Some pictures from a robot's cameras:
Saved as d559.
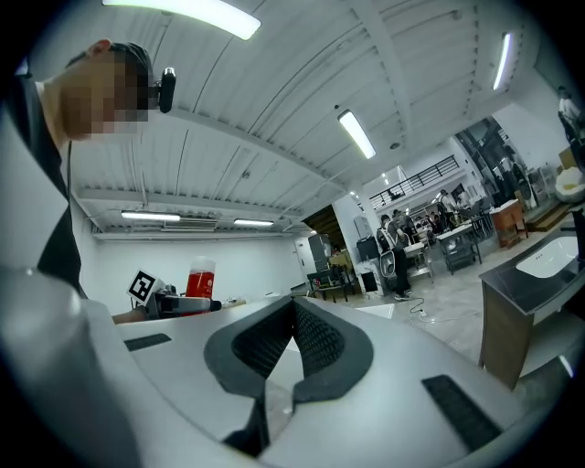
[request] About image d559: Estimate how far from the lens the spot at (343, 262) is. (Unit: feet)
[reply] 11.6
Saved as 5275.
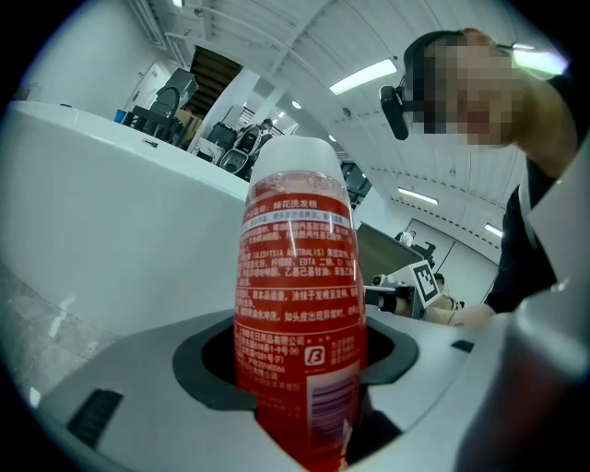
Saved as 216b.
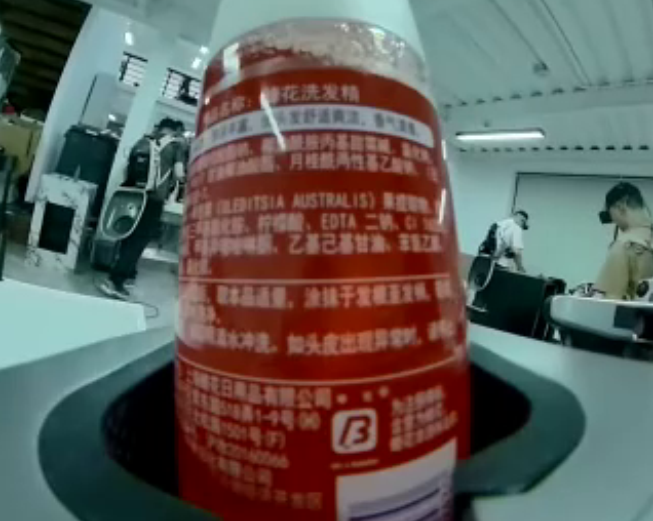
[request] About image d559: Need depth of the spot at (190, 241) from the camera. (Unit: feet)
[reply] 11.6
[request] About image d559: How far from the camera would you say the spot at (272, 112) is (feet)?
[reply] 4.6
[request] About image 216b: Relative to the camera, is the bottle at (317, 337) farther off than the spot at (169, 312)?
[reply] nope
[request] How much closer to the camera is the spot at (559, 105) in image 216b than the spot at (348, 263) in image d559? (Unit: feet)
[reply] 3.1
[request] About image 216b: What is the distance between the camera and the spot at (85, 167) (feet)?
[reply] 8.8
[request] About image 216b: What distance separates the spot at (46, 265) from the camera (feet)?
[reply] 7.3
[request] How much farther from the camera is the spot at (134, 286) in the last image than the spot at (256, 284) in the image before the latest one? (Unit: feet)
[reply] 8.6
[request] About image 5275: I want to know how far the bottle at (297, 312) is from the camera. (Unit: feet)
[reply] 0.2
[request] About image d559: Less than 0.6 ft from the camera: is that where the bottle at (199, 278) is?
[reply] nope
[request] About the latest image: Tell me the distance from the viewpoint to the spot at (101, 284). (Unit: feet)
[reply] 8.1
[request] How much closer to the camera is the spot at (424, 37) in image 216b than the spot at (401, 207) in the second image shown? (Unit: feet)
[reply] 7.7
